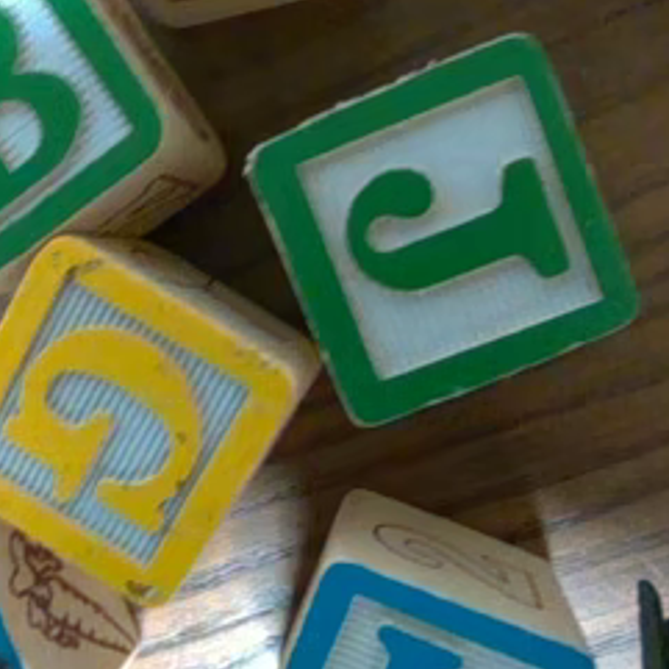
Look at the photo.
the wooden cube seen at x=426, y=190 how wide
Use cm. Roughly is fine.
~3 cm

